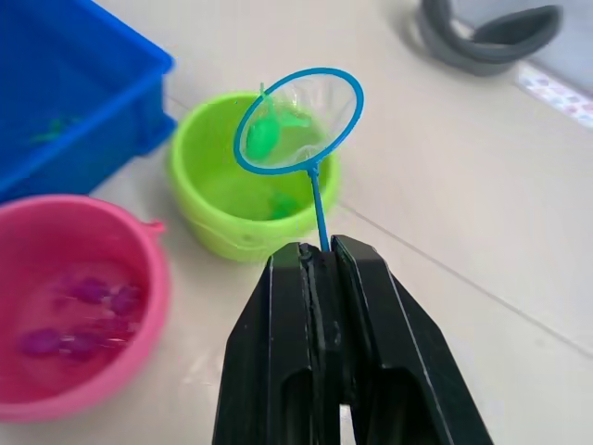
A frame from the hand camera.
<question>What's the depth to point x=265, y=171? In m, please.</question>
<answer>Point x=265, y=171 is at a depth of 0.178 m.</answer>
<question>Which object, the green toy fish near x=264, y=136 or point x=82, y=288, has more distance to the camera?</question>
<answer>Comparing how far the green toy fish near x=264, y=136 and point x=82, y=288 are from the camera, the farther is point x=82, y=288.</answer>
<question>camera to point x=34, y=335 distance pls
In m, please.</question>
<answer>Looking through the camera, point x=34, y=335 is about 0.211 m away.</answer>
